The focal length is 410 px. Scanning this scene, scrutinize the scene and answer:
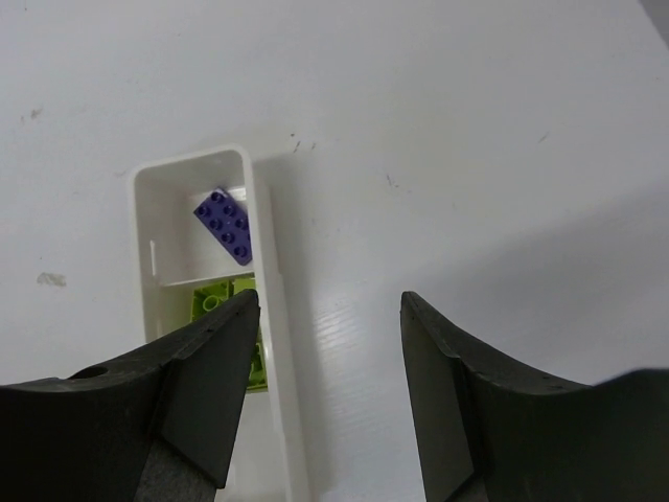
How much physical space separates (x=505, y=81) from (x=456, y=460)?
1.069 feet

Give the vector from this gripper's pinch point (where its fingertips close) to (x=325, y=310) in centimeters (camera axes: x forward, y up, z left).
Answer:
(17.9, -3.0, 0.9)

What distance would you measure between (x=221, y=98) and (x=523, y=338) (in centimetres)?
32.3

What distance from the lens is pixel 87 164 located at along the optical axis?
1.262ft

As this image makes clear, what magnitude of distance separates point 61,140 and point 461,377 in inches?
17.83

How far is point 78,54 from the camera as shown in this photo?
0.40m

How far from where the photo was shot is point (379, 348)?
0.32 metres

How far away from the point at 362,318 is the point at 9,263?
34.0cm

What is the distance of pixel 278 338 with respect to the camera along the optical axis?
0.30 meters

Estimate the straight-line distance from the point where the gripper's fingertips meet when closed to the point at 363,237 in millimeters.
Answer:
185

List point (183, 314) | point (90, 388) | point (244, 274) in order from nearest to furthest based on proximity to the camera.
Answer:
point (90, 388)
point (244, 274)
point (183, 314)

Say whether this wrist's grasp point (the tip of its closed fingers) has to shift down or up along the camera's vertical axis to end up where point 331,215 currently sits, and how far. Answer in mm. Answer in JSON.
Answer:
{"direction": "up", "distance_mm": 45}

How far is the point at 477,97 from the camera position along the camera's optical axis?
33.0 cm

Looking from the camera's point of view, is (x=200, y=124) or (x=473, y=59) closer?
(x=473, y=59)

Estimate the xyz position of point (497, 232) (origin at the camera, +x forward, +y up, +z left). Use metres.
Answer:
(0.314, 0.012, -0.117)

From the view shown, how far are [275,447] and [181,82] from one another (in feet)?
1.08

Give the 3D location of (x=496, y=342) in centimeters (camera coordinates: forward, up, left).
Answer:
(30.3, -7.0, -11.3)

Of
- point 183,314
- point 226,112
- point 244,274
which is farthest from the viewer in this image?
point 226,112

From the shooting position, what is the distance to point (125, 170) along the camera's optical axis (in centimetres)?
37.7

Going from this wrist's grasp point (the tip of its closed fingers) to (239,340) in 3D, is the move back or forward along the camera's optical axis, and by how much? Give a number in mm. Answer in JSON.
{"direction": "back", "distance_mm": 23}

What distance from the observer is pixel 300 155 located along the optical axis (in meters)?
0.35

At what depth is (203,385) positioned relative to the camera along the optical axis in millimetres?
94

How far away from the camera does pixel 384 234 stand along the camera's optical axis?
0.33 meters

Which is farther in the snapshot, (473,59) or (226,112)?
(226,112)

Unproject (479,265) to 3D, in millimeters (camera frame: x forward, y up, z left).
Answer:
(313, -13, -103)

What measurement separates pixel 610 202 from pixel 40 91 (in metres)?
0.53

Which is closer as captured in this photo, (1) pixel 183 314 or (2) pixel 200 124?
(1) pixel 183 314
